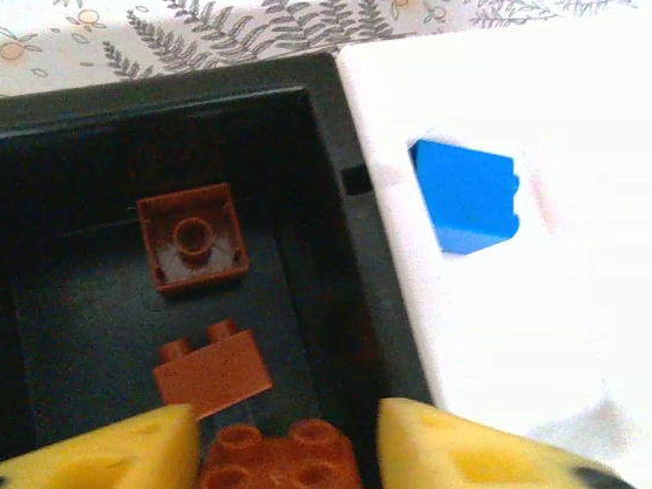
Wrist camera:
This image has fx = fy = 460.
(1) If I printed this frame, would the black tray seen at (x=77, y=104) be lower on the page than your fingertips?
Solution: no
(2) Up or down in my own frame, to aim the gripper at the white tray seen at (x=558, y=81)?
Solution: up
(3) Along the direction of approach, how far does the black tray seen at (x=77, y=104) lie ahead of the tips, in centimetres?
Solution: about 3.7 cm
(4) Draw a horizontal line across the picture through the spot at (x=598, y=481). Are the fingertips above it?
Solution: yes
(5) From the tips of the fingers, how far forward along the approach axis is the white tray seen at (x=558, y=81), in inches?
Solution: about 3.5 in
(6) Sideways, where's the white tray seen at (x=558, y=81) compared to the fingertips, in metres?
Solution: right by 0.088 m
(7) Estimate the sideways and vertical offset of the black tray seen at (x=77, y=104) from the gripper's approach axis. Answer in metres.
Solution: left by 0.047 m; up by 0.058 m
